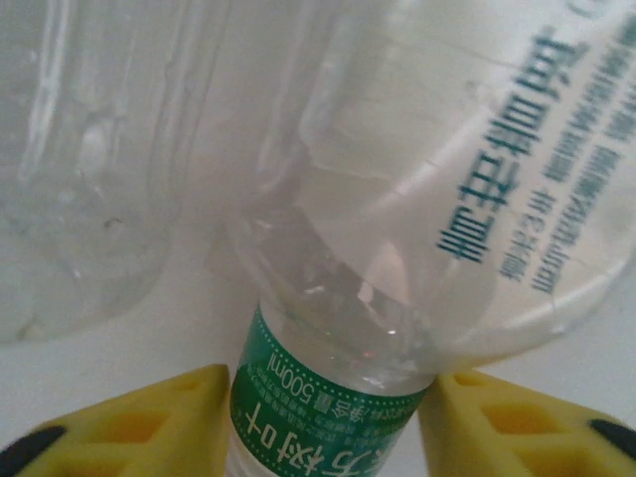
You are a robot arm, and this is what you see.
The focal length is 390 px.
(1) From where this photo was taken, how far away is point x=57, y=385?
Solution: 4.7 in.
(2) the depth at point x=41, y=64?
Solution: 3.7 in.
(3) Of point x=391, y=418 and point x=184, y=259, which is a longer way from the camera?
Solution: Point x=184, y=259.
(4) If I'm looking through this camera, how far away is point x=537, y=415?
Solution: 2.7 in.
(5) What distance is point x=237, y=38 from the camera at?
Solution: 3.6 in.
